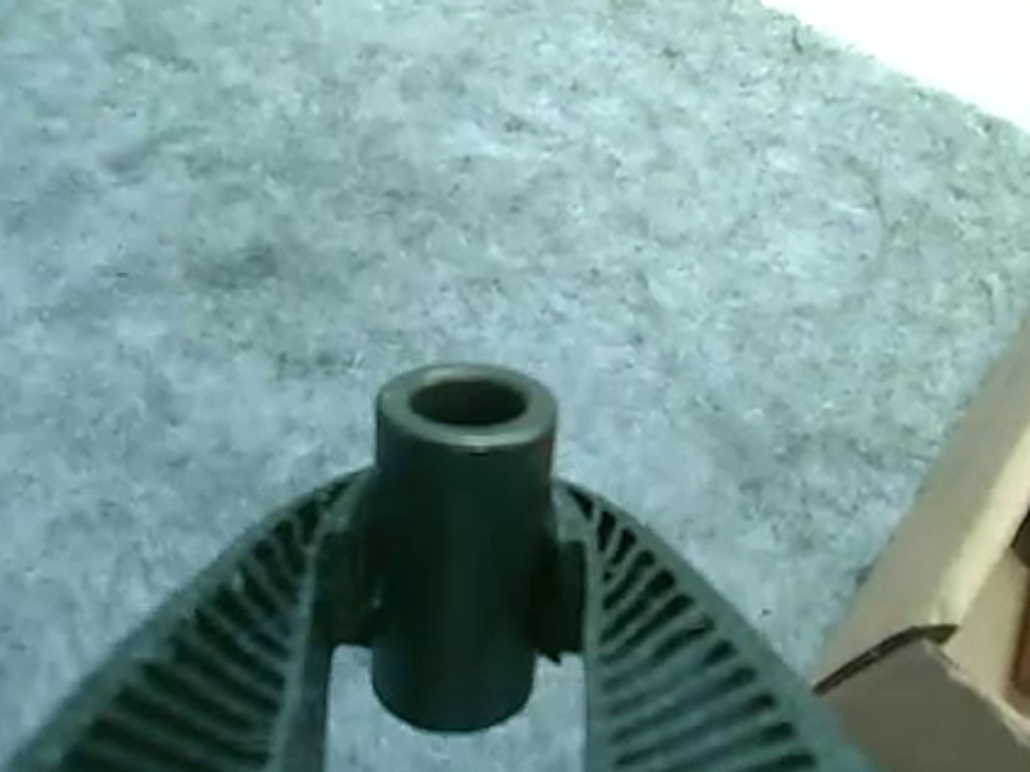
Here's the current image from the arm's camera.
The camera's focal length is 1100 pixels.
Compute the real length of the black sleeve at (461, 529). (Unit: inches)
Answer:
It measures roughly 1.5 inches.
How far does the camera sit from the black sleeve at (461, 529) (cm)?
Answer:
Roughly 10.6 centimetres from the viewpoint.
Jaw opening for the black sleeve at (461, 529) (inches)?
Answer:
About 0.8 inches, judging by the image.
